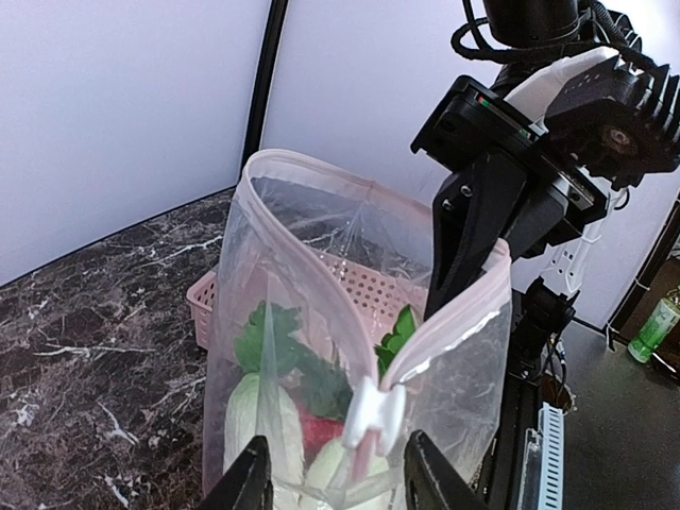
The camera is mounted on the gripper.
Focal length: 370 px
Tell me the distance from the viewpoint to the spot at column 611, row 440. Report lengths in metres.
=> 0.415 metres
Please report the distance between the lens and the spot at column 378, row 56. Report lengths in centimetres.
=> 72.1 centimetres
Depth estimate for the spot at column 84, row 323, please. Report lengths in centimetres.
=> 41.5 centimetres
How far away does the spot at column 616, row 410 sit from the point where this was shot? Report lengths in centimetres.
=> 47.4 centimetres
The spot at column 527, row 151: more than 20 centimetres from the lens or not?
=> no
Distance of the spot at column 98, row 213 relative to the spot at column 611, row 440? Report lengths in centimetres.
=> 98.2 centimetres
